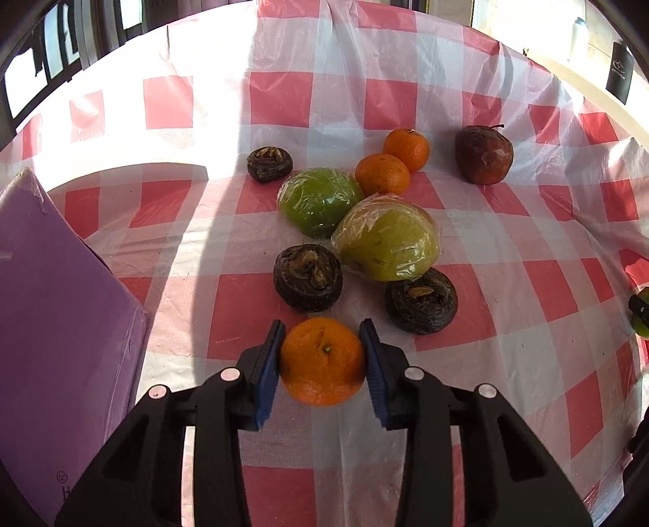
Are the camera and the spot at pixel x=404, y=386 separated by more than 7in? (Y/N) N
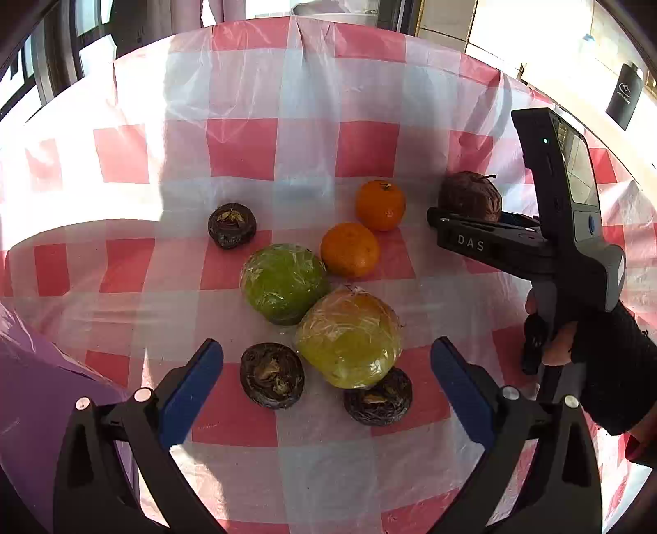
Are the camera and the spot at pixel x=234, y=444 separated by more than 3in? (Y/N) Y
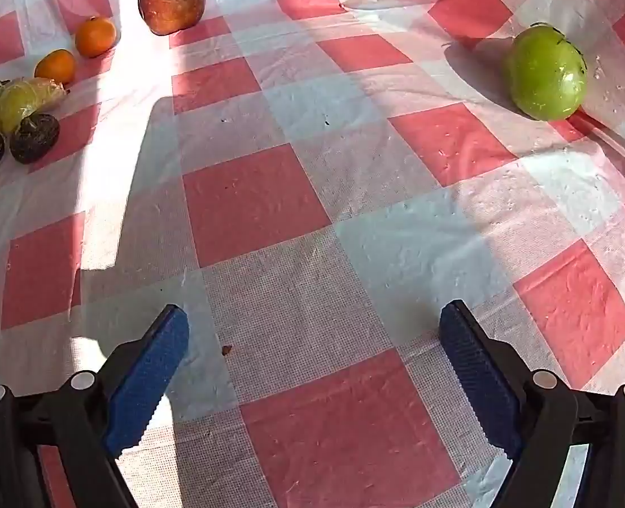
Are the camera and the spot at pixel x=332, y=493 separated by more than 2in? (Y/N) Y
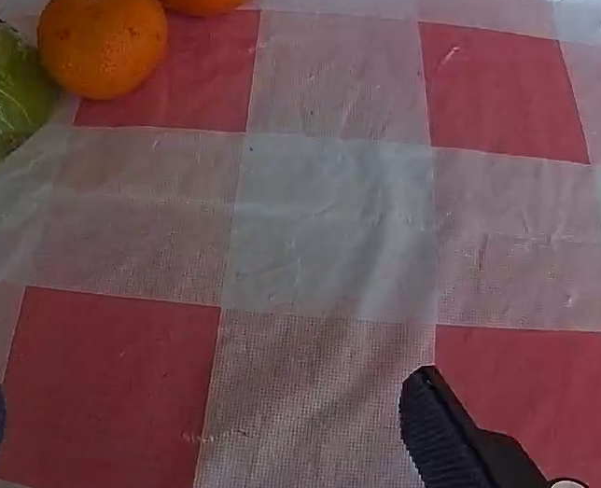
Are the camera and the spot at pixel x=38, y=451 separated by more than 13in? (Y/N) N
